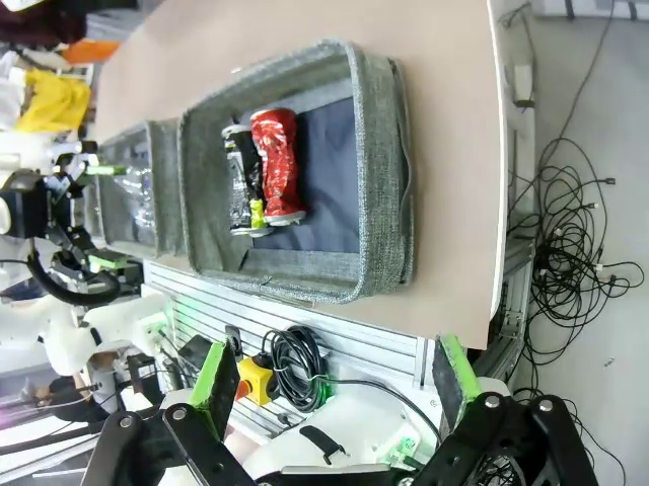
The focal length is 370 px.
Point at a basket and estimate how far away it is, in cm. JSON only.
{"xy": [383, 173], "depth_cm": 28.4}
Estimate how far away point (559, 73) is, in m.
0.843
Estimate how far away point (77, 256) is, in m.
0.333
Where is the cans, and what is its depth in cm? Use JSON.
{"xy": [278, 161], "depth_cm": 38.8}
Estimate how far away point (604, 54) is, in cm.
73.5
